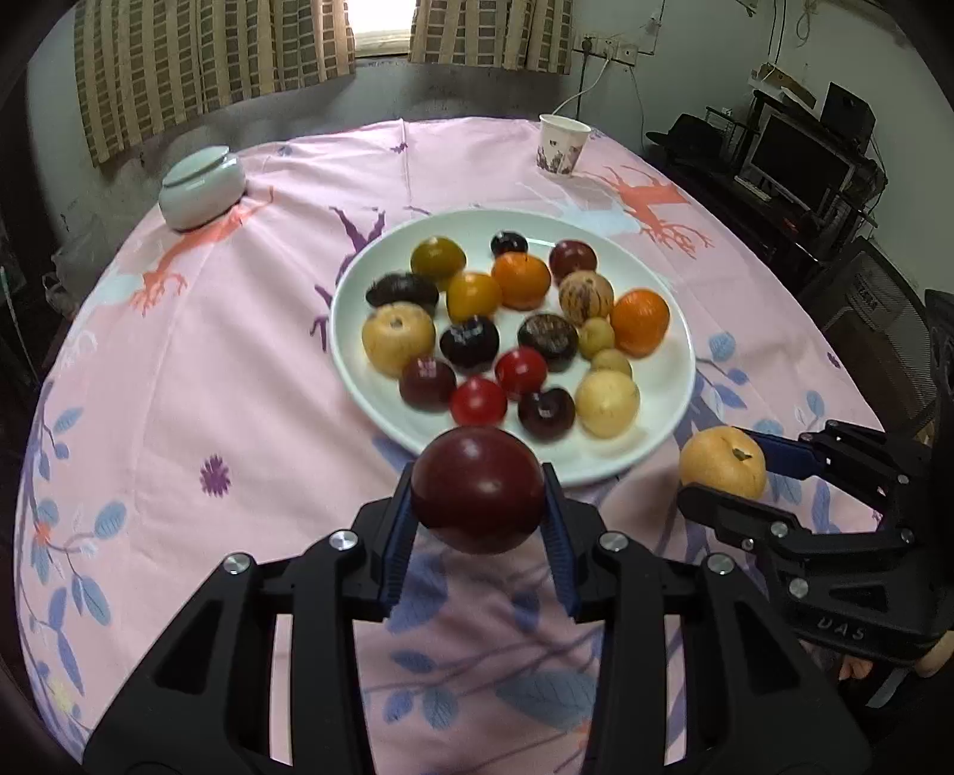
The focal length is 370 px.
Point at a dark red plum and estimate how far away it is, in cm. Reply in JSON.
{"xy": [477, 488], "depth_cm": 9.2}
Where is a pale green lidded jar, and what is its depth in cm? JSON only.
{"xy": [202, 188], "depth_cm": 32.8}
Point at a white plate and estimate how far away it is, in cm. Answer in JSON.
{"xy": [667, 417], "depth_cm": 20.0}
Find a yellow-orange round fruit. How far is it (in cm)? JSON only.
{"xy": [722, 462], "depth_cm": 12.4}
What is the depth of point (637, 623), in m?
0.052
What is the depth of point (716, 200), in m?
0.864
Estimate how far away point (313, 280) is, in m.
0.287
